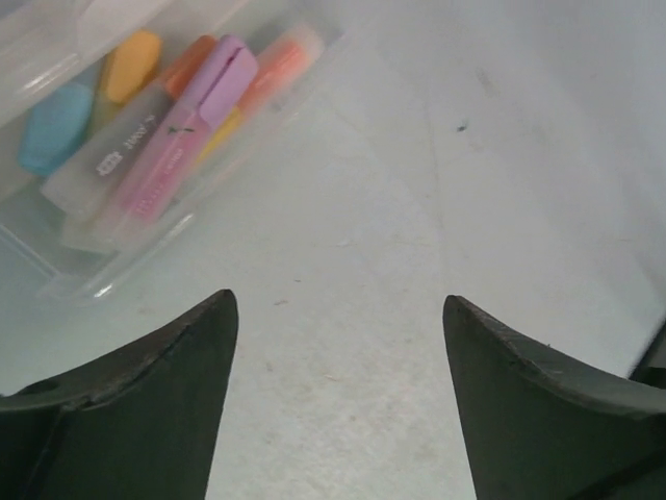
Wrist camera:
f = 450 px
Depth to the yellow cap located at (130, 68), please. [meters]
0.221 meters.

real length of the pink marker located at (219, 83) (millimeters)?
113 millimeters.

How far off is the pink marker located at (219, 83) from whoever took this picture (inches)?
8.4 inches.

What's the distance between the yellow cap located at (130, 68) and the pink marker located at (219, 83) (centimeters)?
4.8 centimeters.

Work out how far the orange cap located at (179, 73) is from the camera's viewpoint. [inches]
8.6 inches.

